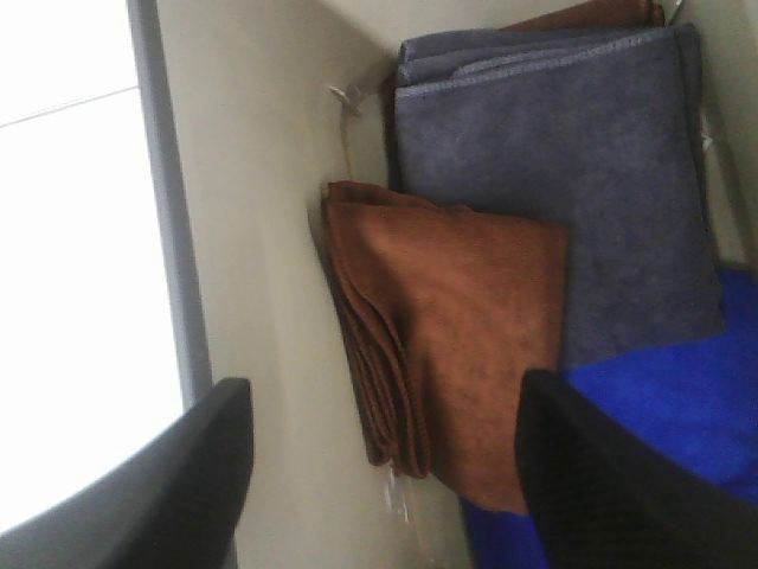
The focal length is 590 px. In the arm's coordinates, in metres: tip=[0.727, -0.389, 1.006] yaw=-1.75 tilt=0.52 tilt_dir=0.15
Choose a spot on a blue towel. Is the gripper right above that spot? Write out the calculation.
Blue towel: at (662, 428)
Going straight down, the gripper lands at: (436, 372)
Offset right in the picture ≈ 0.117 m
Offset up in the picture ≈ -0.029 m
Picture right, in the arm's axes = (cos(yaw), sin(yaw)) = (cos(-1.75), sin(-1.75)) = (-0.178, -0.984)
Picture up, in the arm's axes = (-sin(yaw), cos(yaw)) = (0.984, -0.178)
Move = offset right × picture right + offset up × picture up = 0.117 × (-0.178, -0.984) + (-0.029) × (0.984, -0.178) = (-0.049, -0.110) m
Target = tip + move = (0.727, -0.389) + (-0.049, -0.110) = (0.678, -0.499) m
Length of the move = √((-0.049)² + (-0.110)²) = 0.120 m
Lined up (within 0.02 m)? 0.120 ≥ 0.02, so no
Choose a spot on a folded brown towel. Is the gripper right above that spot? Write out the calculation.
Folded brown towel: at (456, 350)
Going straight down, the gripper lands at: (436, 372)
Offset right in the picture ≈ 0.011 m
Offset up in the picture ≈ 0.011 m
Picture right, in the arm's axes = (cos(yaw), sin(yaw)) = (cos(-1.75), sin(-1.75)) = (-0.178, -0.984)
Picture up, in the arm's axes = (-sin(yaw), cos(yaw)) = (0.984, -0.178)
Move = offset right × picture right + offset up × picture up = 0.011 × (-0.178, -0.984) + 0.011 × (0.984, -0.178) = (0.009, -0.013) m
Target = tip + move = (0.727, -0.389) + (0.009, -0.013) = (0.736, -0.402) m
Length of the move = √(0.009² + (-0.013)²) = 0.016 m
Lined up (within 0.02 m)? 0.016 < 0.02, so yes
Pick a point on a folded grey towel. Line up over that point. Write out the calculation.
Folded grey towel: at (557, 155)
Going straight down, the gripper lands at: (436, 372)
Offset right in the picture ≈ 0.066 m
Offset up in the picture ≈ 0.118 m
Picture right, in the arm's axes = (cos(yaw), sin(yaw)) = (cos(-1.75), sin(-1.75)) = (-0.178, -0.984)
Picture up, in the arm's axes = (-sin(yaw), cos(yaw)) = (0.984, -0.178)
Move = offset right × picture right + offset up × picture up = 0.066 × (-0.178, -0.984) + 0.118 × (0.984, -0.178) = (0.104, -0.086) m
Target = tip + move = (0.727, -0.389) + (0.104, -0.086) = (0.831, -0.475) m
Length of the move = √(0.104² + (-0.086)²) = 0.135 m
Already lined up (within 0.02 m)? 0.135 ≥ 0.02, so no
